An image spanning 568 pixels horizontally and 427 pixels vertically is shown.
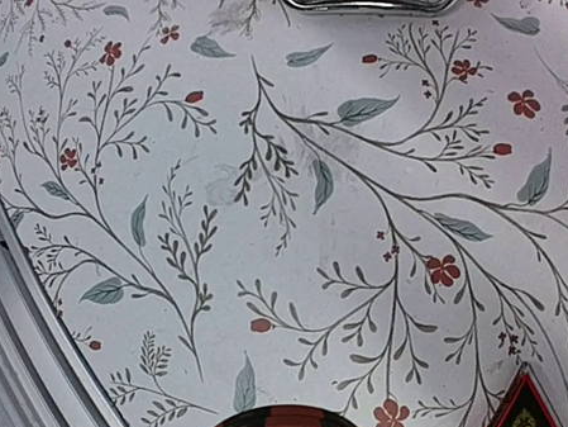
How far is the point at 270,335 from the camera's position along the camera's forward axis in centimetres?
20.4

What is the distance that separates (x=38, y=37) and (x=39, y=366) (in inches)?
9.95

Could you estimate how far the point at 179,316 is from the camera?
21.8cm

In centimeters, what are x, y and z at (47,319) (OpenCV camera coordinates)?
(-15.1, 6.6, 24.1)

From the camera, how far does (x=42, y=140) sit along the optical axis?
26.8cm

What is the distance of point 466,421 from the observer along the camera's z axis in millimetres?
173

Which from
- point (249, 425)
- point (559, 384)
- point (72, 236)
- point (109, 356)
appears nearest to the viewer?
point (249, 425)

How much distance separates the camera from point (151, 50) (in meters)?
0.256

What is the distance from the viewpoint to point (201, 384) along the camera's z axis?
0.208 metres

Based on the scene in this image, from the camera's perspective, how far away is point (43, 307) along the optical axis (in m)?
0.243

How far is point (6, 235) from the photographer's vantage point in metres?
0.263

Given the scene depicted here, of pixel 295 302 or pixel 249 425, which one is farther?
pixel 295 302

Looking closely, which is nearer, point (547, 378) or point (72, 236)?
point (547, 378)

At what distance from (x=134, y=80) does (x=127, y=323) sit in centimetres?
14.9

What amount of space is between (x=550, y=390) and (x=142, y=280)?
0.219 m

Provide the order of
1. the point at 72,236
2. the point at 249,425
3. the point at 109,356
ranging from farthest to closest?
1. the point at 72,236
2. the point at 109,356
3. the point at 249,425

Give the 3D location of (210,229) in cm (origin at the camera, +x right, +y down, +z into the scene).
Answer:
(-3.8, 0.8, 22.2)

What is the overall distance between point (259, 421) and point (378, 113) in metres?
0.171

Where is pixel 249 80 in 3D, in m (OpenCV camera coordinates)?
(-0.019, -0.074, 0.232)

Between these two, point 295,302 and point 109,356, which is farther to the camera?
point 109,356

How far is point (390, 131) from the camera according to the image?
207 millimetres

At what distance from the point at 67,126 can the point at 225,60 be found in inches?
4.66

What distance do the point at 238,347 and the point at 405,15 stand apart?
0.650ft
